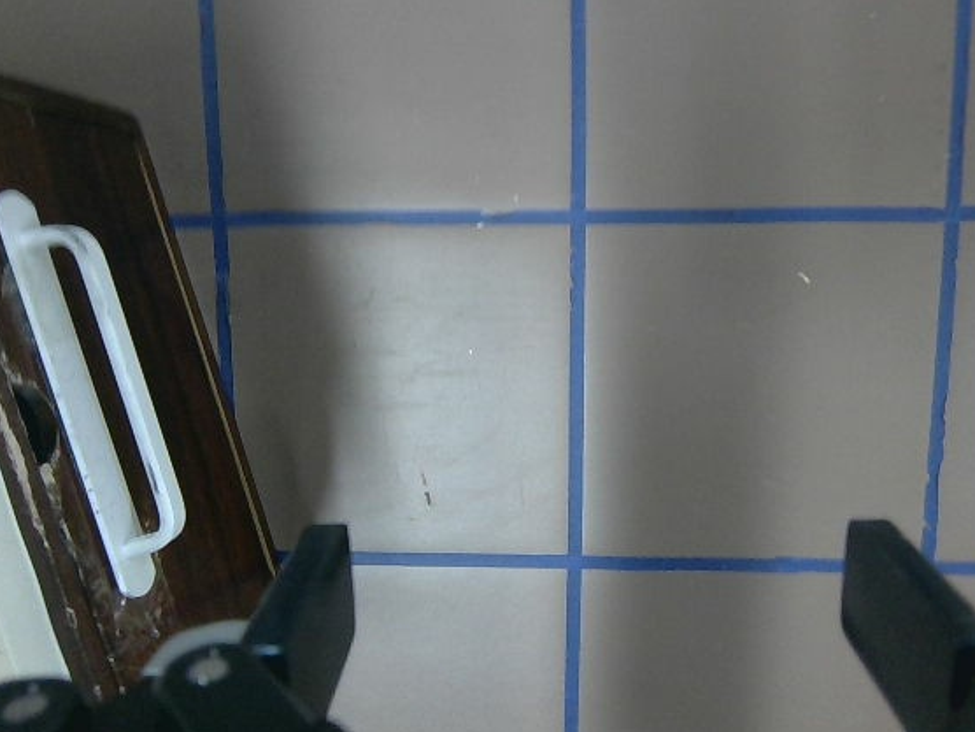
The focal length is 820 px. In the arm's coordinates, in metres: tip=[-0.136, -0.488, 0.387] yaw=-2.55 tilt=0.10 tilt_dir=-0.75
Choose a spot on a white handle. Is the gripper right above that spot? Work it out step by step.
White handle: pixel (25, 237)
Spot straight below the gripper: (581, 338)
Gap right in the picture ~ -0.256 m
Gap up in the picture ~ 0.067 m
Picture right, in the arm's axes = (cos(yaw), sin(yaw)) = (cos(-2.55), sin(-2.55)) = (-0.830, -0.558)
Picture up, in the arm's axes = (-sin(yaw), cos(yaw)) = (0.558, -0.830)
Move = gap right * picture right + gap up * picture up = -0.256 * (-0.830, -0.558) + 0.067 * (0.558, -0.830) = (0.250, 0.087) m
Goal = tip + move = (-0.136, -0.488) + (0.250, 0.087) = (0.114, -0.401) m
Length of the move = sqrt(0.250**2 + 0.087**2) = 0.265 m
Lined up (within 0.02 m)? 0.265 >= 0.02, so no
